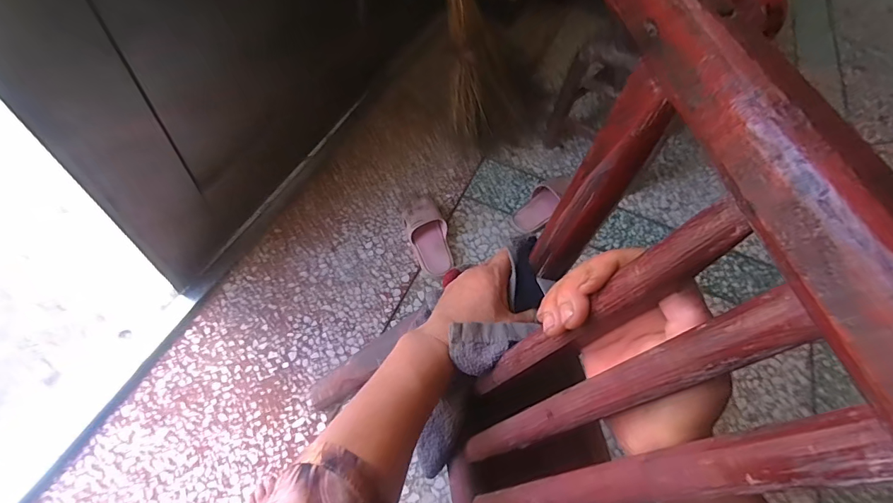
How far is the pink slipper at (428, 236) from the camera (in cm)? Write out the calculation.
Edge pixels: (415, 199), (441, 276)
Physical span parallel to the image plane ≈ 18.2 cm
Span in the image = sqrt((441 - 415)^2 + (276 - 199)^2) = 81 px
Focal length ≈ 430 px
Distance from the camera = focal length * physical span / span in the image = 430 * 18.2 / 81 = 96.6 cm
